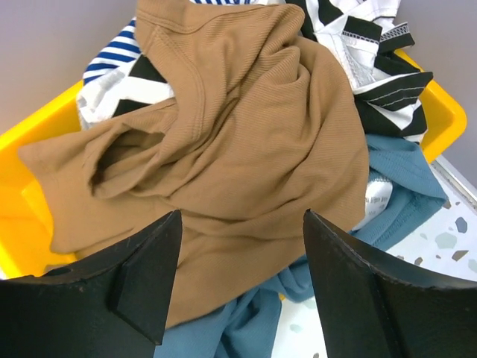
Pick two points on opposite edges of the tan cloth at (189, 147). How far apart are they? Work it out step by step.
Actual size ≈ 25.8 cm
Endpoints: (54, 230), (334, 60)
Size in pixels = sqrt((334 - 54)^2 + (230 - 60)^2) = 328 px
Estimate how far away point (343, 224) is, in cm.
17.6
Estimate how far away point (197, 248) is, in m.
0.201
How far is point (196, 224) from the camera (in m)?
0.200
